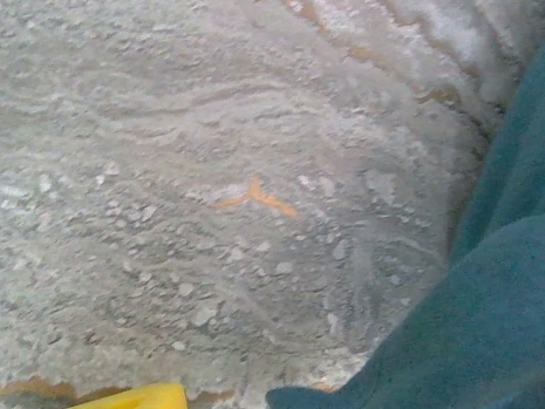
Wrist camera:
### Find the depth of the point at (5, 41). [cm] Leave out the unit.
10.4

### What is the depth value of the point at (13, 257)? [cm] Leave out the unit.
10.2

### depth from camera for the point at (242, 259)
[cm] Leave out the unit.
11.3

